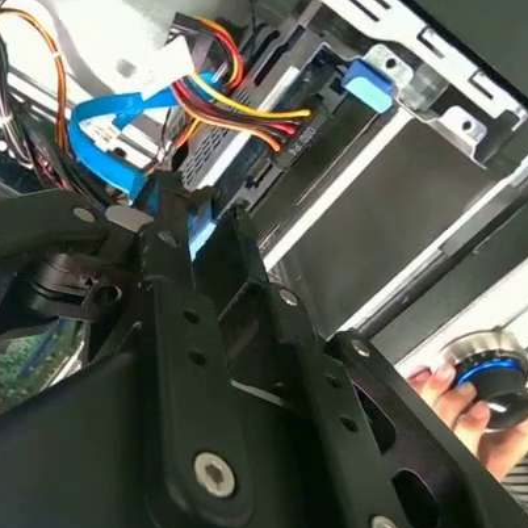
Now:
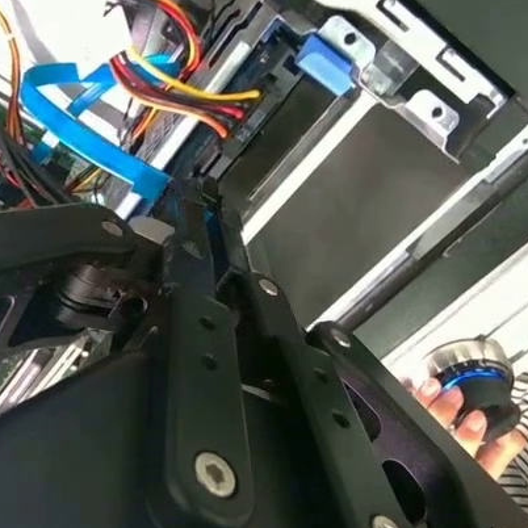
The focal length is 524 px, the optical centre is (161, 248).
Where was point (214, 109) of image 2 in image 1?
[267, 126]
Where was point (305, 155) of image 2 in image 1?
[347, 165]
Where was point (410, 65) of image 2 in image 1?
[442, 83]
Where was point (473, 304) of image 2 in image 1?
[489, 297]
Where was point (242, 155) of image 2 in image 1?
[291, 166]
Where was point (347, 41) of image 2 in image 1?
[388, 65]
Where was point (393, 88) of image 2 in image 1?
[426, 104]
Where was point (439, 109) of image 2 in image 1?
[468, 123]
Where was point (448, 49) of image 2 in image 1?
[479, 72]
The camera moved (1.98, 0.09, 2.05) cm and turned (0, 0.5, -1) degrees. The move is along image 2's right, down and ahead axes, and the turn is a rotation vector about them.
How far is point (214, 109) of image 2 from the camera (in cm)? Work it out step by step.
In image 1: (267, 126)
Lens distortion: small
Corrected for the turn = (267, 126) rotated by (0, -0.5, 1) degrees = (264, 128)
Disparity in x = 264 - 214 = 50 px
Pixels from centre = 264 - 161 = 103 px
Depth = (focal length * move right - pixels from centre * move ahead) / disparity = (524 * 1.98 - 103 * 2.05) / 50 = (1037.52 - 211.15) / 50 = 826.37 / 50 = 16.5 cm
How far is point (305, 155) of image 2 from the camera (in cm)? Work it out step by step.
In image 1: (347, 165)
Lens distortion: small
Corrected for the turn = (347, 165) rotated by (0, -0.5, 1) degrees = (343, 168)
Disparity in x = 343 - 305 = 38 px
Pixels from centre = 343 - 161 = 182 px
Depth = (focal length * move right - pixels from centre * move ahead) / disparity = (524 * 1.98 - 182 * 2.05) / 38 = (1037.52 - 373.1) / 38 = 664.42 / 38 = 17.5 cm
